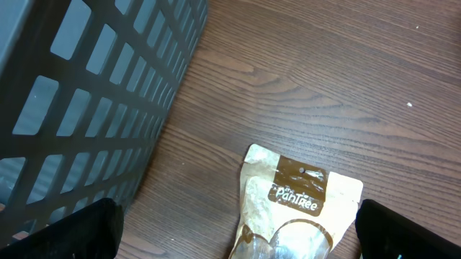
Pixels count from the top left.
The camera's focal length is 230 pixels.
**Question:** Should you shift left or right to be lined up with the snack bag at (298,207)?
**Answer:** right

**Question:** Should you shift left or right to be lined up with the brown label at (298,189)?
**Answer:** right

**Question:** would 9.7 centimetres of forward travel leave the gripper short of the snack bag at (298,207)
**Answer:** yes

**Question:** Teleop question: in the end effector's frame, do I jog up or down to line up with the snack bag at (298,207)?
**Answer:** down

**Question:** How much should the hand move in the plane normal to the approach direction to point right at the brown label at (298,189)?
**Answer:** 3.4 inches right, then 5.1 inches down

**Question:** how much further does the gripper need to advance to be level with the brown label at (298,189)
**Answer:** 6.6 inches

